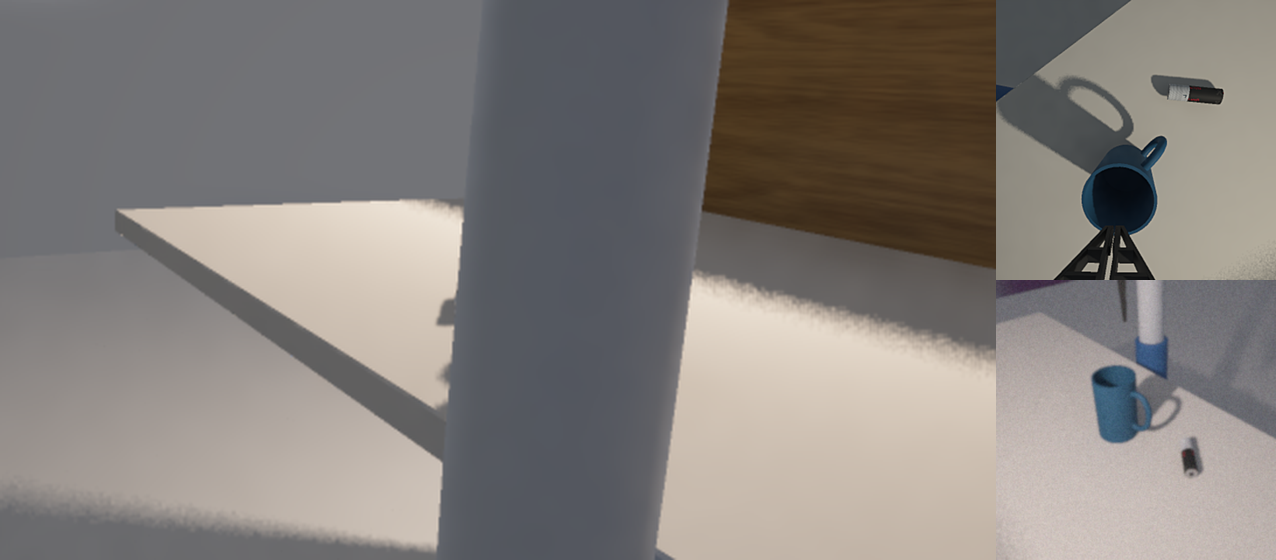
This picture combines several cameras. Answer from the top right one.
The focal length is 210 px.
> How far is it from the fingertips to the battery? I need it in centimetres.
~21.6 centimetres
